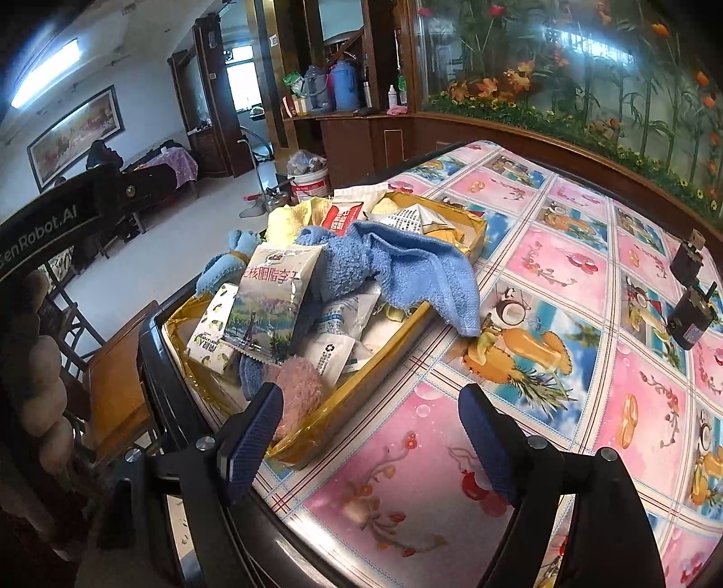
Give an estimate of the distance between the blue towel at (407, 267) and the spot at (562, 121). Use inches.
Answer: 53in.
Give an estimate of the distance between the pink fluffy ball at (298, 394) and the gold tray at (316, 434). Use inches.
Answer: 1in.
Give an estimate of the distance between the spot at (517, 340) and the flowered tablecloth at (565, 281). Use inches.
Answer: 5in.
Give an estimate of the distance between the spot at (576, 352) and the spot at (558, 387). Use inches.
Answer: 2in.
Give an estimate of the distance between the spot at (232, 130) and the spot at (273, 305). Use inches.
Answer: 154in.
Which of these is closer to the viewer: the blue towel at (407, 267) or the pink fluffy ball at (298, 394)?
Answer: The pink fluffy ball.
